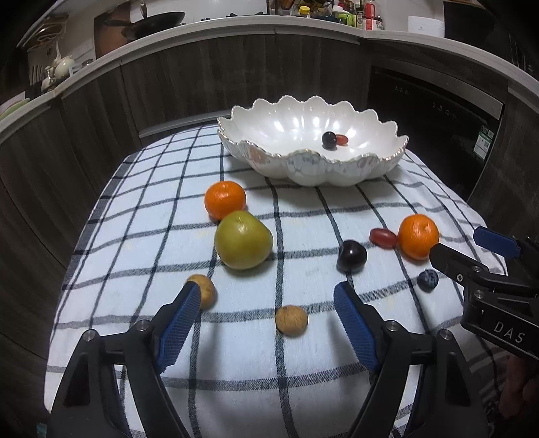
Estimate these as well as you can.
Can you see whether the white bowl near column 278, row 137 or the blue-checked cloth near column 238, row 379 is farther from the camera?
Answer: The white bowl
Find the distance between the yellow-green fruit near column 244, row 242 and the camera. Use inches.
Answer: 6.0 inches
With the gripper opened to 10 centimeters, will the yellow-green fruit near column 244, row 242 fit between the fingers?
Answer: Yep
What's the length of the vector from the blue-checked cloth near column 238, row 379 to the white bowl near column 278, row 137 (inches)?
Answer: 14.3 inches
